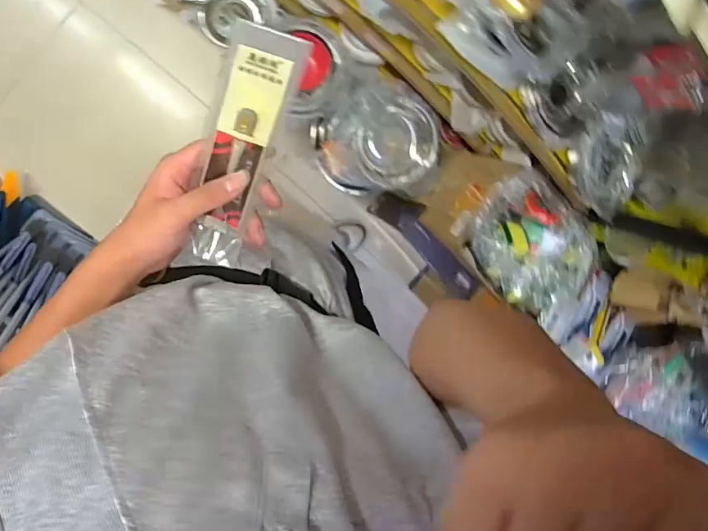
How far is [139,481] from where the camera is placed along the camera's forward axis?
218 millimetres

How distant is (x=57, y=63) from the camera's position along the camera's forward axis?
3.999 ft

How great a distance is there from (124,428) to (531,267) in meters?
0.924

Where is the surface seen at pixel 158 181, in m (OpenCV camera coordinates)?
(-0.150, -0.065, 0.365)

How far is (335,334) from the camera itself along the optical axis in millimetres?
416

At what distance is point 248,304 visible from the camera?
1.328 ft

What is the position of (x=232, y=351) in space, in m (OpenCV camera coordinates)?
(-0.082, 0.061, 0.342)

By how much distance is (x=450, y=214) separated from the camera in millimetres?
1142

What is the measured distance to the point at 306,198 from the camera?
1.546 metres

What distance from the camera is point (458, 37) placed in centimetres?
80.1

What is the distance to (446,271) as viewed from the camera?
138.0 cm

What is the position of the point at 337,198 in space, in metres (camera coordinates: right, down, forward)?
(-0.048, -0.200, 1.523)

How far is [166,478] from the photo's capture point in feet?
0.738

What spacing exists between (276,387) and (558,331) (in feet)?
3.118
